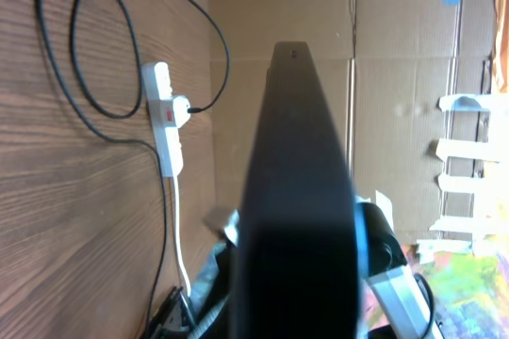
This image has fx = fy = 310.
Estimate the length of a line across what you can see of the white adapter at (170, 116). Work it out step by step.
Actual size ≈ 20.2 cm
Edge pixels: (160, 62), (181, 170)
Size in the image = √((181 - 160)² + (170 - 62)²) = 110 px
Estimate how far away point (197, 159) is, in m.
0.81
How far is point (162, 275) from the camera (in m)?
0.57
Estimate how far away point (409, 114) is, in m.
0.94
